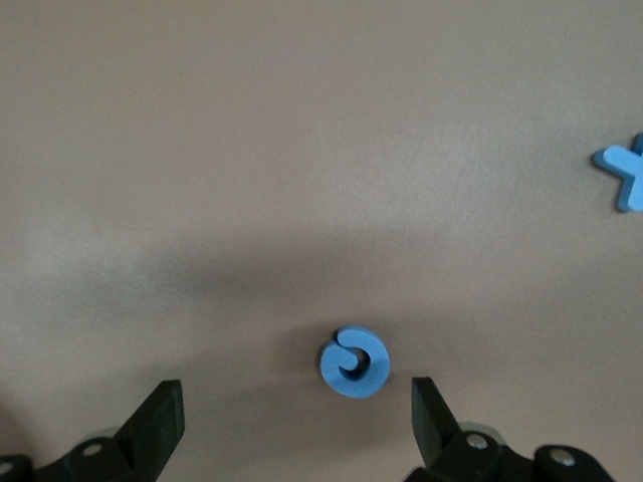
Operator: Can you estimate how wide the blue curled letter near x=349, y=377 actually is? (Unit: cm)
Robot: 3.1 cm.
